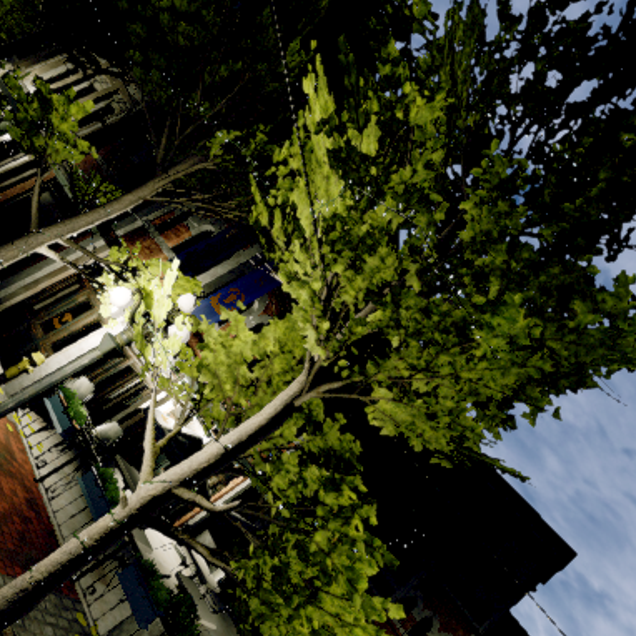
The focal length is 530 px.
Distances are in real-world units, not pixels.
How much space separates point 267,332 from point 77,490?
7166 mm

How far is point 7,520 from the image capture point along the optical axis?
25.6 ft

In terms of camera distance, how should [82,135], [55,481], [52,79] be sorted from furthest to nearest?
1. [52,79]
2. [82,135]
3. [55,481]

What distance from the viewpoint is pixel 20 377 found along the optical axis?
36.3 feet

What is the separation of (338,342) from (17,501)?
6.43m

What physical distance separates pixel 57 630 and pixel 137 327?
4254 millimetres

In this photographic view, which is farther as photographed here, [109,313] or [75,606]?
[109,313]

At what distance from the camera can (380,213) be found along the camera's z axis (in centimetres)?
480

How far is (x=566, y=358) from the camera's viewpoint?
16.1 ft

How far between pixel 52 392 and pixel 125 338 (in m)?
5.28

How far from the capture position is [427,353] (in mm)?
4852

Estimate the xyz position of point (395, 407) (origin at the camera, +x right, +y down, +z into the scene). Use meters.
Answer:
(0.79, 0.88, 5.28)

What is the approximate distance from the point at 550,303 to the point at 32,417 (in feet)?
35.5

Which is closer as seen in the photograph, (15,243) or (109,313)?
(15,243)

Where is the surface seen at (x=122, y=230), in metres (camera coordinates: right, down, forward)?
(-4.80, -2.18, 13.40)

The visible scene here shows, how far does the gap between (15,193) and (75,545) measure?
1266 centimetres

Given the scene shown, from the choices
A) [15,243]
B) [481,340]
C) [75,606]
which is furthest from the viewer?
[15,243]

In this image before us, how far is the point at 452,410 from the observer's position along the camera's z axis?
5.07 metres

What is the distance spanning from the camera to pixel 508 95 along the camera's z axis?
249 inches

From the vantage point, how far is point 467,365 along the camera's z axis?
15.7 ft

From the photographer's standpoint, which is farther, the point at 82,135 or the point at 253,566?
the point at 82,135

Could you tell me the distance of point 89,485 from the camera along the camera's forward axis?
9.15 meters

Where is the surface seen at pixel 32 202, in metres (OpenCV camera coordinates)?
(-4.56, -1.87, 8.76)
